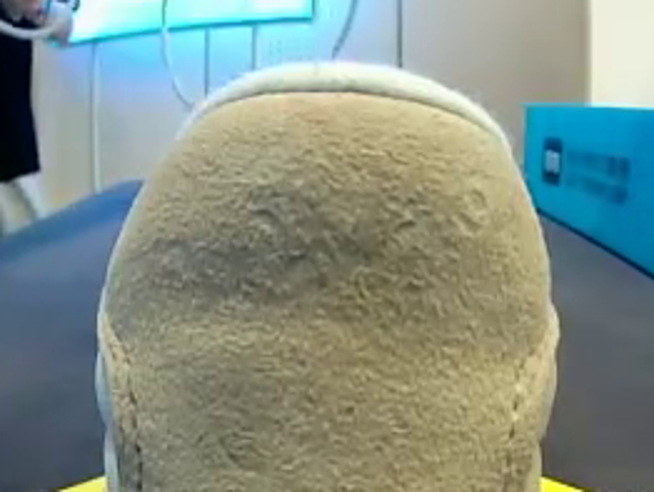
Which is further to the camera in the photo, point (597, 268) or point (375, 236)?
point (597, 268)

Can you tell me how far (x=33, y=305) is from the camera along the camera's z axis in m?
0.317

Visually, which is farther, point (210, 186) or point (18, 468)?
point (18, 468)

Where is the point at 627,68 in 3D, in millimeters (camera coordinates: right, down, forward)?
(1039, -633, 1542)

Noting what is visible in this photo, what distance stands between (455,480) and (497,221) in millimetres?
41

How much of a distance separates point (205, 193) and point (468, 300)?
43mm

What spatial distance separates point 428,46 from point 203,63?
2.683 ft

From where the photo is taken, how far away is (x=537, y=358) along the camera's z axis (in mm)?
80

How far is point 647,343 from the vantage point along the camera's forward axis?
26.3cm

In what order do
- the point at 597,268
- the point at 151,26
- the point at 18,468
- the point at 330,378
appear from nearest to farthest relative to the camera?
1. the point at 330,378
2. the point at 18,468
3. the point at 597,268
4. the point at 151,26

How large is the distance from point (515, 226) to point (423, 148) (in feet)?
0.066

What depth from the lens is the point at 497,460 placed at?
0.073 m

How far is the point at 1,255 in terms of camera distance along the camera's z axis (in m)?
0.435

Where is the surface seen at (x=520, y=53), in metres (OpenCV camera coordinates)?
(0.663, -0.672, 1.647)

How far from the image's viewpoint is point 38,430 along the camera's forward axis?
18.3 cm

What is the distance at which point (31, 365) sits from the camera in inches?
9.27

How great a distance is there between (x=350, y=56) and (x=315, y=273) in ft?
6.393

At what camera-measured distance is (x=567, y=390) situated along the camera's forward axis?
0.721 ft

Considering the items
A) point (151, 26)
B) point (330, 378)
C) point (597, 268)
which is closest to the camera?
point (330, 378)

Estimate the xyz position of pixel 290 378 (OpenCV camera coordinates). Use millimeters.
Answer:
(-5, 19, 73)

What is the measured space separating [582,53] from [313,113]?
1777 millimetres

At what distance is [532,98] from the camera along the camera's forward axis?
5.455 ft

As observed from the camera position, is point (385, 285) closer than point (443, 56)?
Yes
